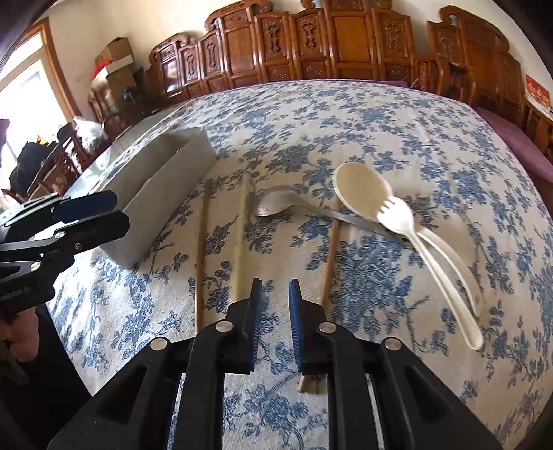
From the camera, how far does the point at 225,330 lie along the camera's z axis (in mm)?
74

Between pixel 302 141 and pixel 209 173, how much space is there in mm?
135

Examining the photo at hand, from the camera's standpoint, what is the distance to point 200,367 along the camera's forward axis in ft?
0.179

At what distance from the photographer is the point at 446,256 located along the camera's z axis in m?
0.110

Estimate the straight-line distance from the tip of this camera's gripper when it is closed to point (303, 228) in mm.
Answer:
69

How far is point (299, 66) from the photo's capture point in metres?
0.965

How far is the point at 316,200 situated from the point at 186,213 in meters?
0.143

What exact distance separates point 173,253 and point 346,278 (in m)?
0.159

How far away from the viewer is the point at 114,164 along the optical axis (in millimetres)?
459

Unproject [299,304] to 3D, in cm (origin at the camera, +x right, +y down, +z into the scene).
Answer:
(1.2, 3.3, 9.6)

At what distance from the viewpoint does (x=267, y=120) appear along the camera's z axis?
0.348m

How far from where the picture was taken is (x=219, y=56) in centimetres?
106.3

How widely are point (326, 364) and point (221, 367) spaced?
0.121 ft

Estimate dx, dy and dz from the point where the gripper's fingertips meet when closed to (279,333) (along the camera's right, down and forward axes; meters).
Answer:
(0.001, 0.029, 0.001)

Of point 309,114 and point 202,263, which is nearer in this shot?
point 202,263

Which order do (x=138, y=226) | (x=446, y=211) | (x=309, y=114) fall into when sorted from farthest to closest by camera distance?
(x=309, y=114) > (x=138, y=226) > (x=446, y=211)

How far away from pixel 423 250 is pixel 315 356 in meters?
0.115

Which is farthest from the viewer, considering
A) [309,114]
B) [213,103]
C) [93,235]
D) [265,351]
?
[213,103]

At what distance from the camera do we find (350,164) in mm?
180

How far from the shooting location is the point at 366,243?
0.158 m

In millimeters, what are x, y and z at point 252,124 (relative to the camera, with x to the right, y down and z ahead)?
(-40, -195, 345)

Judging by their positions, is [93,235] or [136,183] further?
[136,183]

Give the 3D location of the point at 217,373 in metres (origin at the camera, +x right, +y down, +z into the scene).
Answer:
(-0.018, 0.044, 0.054)

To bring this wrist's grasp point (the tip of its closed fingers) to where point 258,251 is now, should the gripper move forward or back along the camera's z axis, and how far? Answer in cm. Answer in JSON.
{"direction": "forward", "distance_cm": 4.6}

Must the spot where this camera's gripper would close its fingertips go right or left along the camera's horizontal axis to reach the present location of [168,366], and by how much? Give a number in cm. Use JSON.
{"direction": "left", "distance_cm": 3.9}

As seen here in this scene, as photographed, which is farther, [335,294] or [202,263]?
[202,263]

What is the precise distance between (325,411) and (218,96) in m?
0.815
